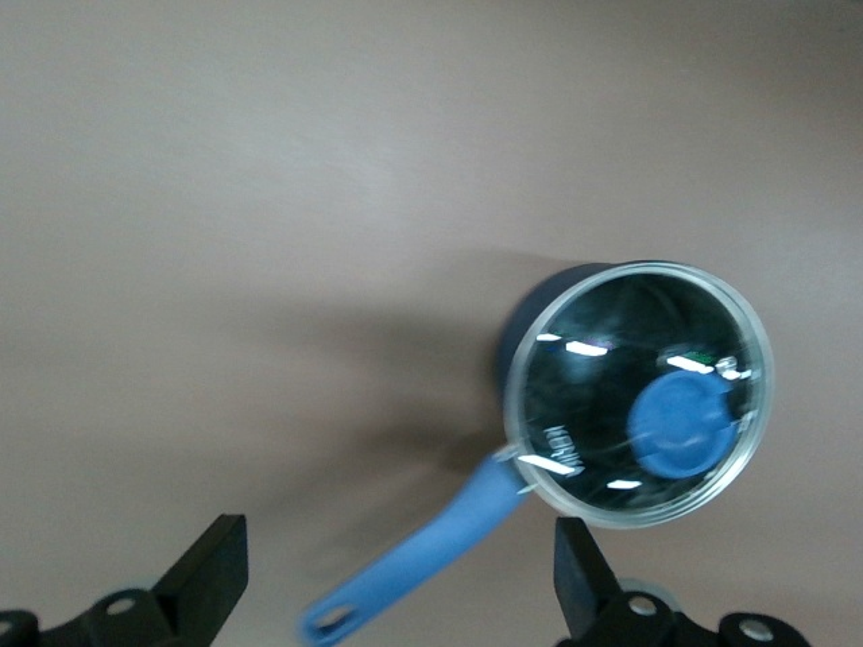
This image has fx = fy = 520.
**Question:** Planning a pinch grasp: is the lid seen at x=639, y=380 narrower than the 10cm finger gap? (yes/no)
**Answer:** No.

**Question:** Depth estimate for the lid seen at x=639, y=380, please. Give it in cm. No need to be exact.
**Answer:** Somewhere near 29cm.

